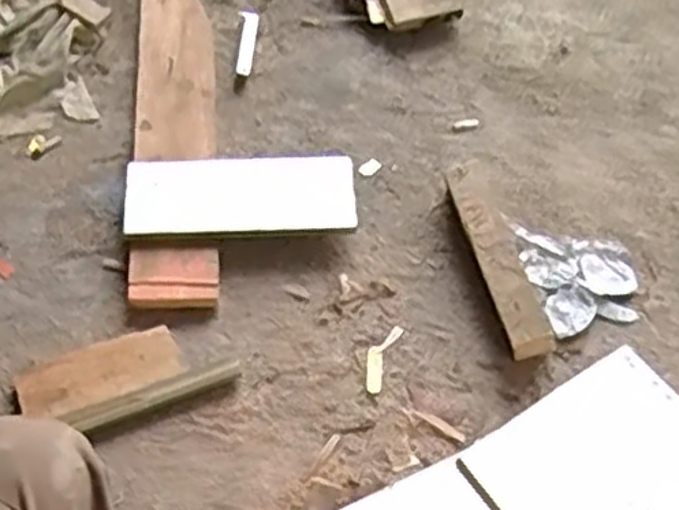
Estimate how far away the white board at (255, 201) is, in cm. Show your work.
Edges: (124, 200), (355, 192)
Actual size ≈ 26.8 cm
Size in the image = √((355 − 124)² + (200 − 192)²) = 231 px
Focal length ≈ 880 px
Depth = focal length × actual size ÷ size in the image = 880 × 26.8 ÷ 231 = 102.1 cm
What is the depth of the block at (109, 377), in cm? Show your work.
Edges: (16, 401), (179, 347)
Actual size ≈ 18.1 cm
Size in the image = √((179 − 16)² + (401 − 347)²) = 172 px
Depth = focal length × actual size ÷ size in the image = 880 × 18.1 ÷ 172 = 92.6 cm
